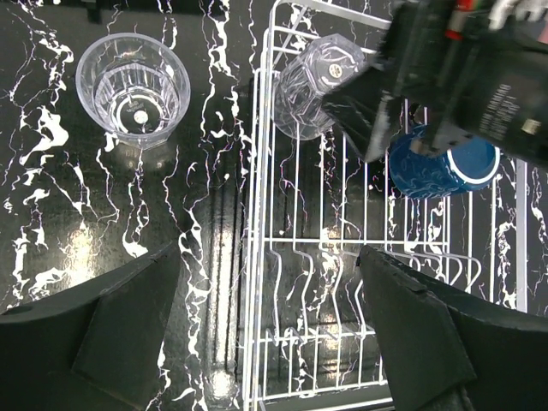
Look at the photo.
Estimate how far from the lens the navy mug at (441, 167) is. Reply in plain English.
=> 34 cm or so.
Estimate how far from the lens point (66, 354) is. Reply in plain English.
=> 7 cm or so.
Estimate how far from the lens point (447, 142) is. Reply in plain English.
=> 23 cm or so.
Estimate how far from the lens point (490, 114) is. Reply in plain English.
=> 19 cm or so.
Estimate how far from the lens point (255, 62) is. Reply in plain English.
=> 39 cm or so.
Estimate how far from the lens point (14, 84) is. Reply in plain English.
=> 31 cm or so.
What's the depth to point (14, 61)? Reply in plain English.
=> Around 31 cm.
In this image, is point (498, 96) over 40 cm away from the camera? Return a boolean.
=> false
